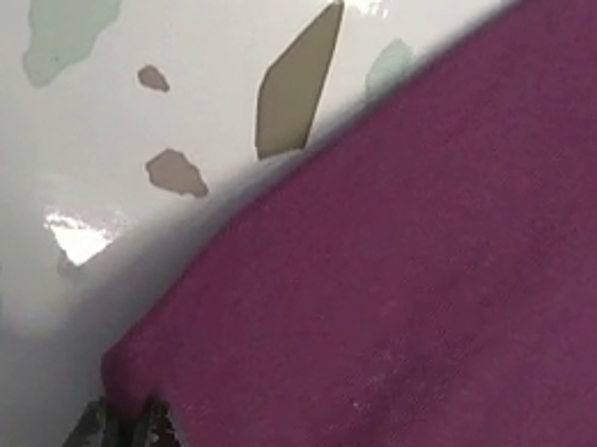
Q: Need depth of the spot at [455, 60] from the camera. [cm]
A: About 14.9 cm.
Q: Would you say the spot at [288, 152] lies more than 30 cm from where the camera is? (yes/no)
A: No.
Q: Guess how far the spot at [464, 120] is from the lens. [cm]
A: About 15.4 cm.
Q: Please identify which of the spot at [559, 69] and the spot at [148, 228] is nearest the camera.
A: The spot at [148, 228].
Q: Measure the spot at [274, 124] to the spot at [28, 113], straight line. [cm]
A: About 3.8 cm.
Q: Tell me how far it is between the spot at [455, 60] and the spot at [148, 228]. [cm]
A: About 5.6 cm.
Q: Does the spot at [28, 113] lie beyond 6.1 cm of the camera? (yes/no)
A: Yes.
